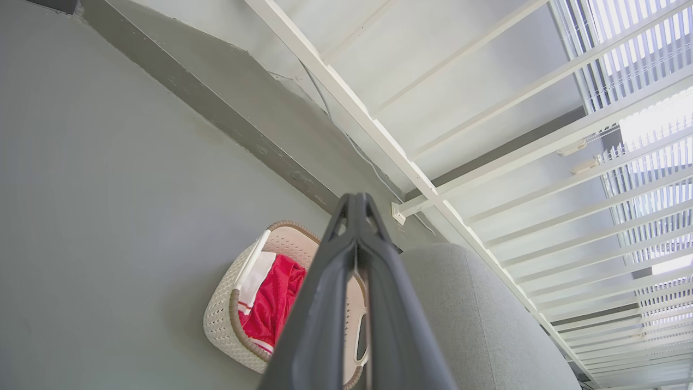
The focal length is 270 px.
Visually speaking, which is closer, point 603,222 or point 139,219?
point 139,219

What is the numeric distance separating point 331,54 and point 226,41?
12.07 inches

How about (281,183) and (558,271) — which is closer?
(281,183)

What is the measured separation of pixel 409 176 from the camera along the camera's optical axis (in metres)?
0.877

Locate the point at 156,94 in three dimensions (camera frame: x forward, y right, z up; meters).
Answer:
(0.560, -0.413, 0.220)

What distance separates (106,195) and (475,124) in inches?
33.07

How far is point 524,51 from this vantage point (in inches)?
32.67

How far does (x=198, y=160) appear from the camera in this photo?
0.574m

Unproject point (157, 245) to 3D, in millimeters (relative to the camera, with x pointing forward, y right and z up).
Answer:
(449, -323, -86)

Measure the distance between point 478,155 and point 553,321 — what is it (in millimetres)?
1052

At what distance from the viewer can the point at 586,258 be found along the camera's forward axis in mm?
1141

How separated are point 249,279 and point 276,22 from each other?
559 millimetres

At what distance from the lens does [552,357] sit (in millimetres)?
656

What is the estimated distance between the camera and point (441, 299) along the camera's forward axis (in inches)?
23.86

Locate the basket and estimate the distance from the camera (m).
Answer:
(221, 321), 0.384 m

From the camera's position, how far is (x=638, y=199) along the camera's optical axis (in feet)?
2.951

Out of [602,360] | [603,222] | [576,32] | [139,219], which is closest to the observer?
[139,219]

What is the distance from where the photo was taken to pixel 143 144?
0.495 metres
